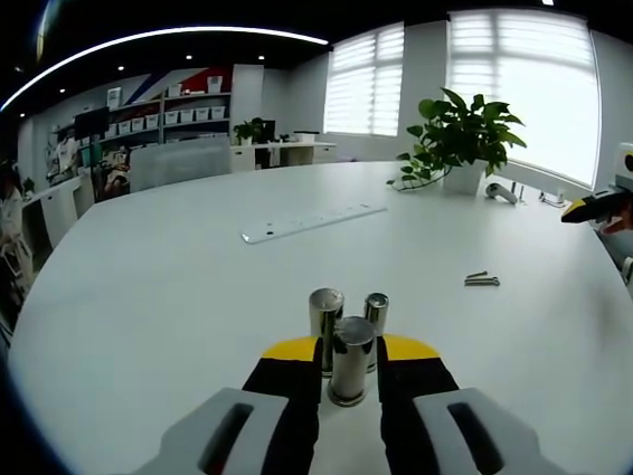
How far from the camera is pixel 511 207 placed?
22.55 inches

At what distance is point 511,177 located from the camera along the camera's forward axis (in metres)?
1.62

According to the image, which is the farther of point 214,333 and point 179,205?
point 179,205

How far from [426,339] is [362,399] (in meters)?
0.08

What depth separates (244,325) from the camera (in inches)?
7.36

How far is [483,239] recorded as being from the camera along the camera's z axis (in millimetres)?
346

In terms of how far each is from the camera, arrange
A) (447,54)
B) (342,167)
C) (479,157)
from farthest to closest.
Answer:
(447,54) → (342,167) → (479,157)

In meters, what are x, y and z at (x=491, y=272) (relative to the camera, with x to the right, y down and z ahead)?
(0.233, 0.049, 0.252)

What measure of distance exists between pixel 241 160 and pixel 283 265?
264.3 cm

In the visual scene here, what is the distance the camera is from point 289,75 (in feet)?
15.36

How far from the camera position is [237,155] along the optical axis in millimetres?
2573

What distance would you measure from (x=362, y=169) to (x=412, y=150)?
2056 mm

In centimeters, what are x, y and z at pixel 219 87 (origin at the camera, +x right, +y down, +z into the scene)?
(-216.3, -312.4, 398.6)

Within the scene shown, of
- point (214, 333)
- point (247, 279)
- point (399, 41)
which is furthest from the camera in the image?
point (399, 41)

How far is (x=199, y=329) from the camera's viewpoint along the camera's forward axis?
178 mm

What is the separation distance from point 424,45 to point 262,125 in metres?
2.51

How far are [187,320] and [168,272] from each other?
100 mm

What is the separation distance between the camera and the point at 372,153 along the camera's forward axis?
3.20 m

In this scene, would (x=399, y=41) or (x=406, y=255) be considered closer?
(x=406, y=255)

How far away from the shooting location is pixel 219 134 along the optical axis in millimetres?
4428

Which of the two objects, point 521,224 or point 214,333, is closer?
point 214,333

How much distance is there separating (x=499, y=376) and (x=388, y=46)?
377.6 centimetres

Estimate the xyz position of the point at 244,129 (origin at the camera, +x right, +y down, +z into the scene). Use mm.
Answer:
(-1022, -1462, 2891)
